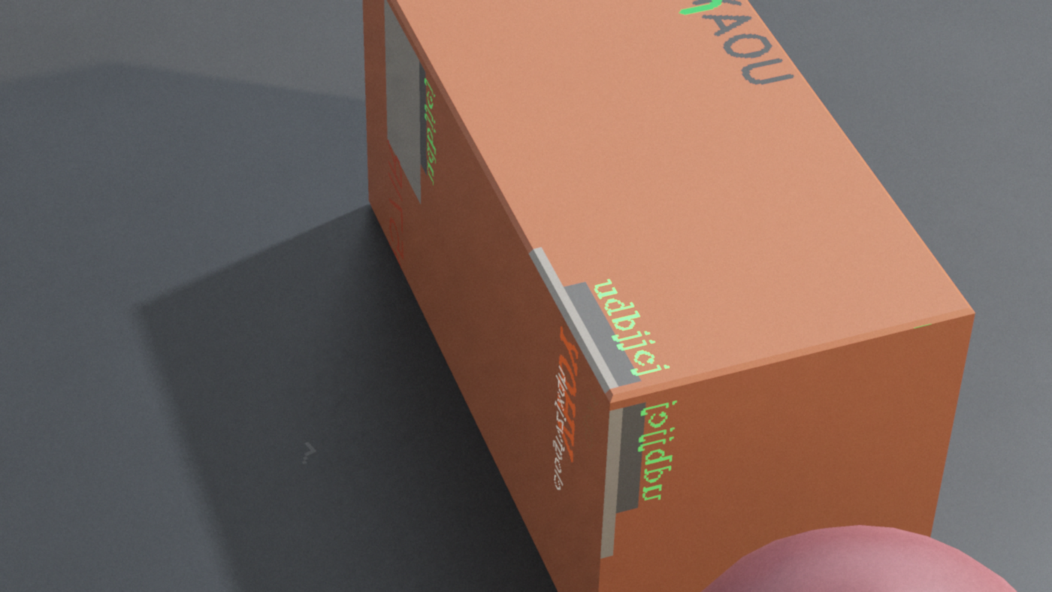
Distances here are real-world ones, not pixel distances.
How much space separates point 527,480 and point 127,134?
14.3 centimetres

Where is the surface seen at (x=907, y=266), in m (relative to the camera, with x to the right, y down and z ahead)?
(0.063, -0.005, 0.397)

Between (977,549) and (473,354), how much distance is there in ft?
0.33

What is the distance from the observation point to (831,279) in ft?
1.29

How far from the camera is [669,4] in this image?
45.0 cm

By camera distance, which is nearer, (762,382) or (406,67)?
(762,382)

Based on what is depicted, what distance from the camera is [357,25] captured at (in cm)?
55.4

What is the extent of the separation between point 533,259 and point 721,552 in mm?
60

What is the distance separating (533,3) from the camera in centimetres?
44.9

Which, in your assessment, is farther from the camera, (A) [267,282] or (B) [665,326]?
(A) [267,282]

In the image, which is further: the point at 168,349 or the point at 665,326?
the point at 168,349

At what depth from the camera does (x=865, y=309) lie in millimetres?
389

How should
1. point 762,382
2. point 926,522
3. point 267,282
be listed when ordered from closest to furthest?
point 762,382 < point 926,522 < point 267,282

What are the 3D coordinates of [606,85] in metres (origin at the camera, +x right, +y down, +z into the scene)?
(0.014, -0.038, 0.431)

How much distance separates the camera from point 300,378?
0.47 meters

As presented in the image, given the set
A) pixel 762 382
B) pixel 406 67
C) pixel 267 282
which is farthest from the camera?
pixel 267 282

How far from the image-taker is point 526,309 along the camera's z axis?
40.8 centimetres

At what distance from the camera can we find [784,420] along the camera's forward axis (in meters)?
0.39

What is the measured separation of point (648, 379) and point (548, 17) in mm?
96

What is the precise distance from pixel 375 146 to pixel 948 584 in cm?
18.4

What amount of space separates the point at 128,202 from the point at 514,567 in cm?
12.9

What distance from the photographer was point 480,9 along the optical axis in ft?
1.47

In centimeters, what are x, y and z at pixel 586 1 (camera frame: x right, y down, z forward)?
(1.1, -5.5, 45.0)
